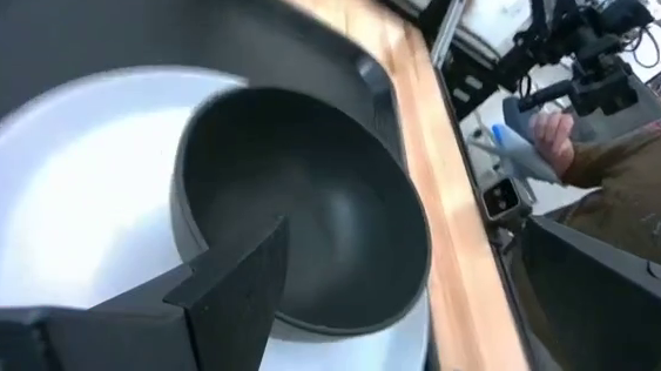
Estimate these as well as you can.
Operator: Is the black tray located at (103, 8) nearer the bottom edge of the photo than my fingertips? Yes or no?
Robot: No.
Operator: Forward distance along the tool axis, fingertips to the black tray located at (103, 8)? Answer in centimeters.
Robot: 23.3 cm more.
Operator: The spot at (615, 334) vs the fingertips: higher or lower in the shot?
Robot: The spot at (615, 334) is lower in the shot.
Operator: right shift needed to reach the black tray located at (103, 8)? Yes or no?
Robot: No
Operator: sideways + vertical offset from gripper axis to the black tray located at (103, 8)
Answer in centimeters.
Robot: You'd move 22.9 cm to the left and 7.0 cm up.
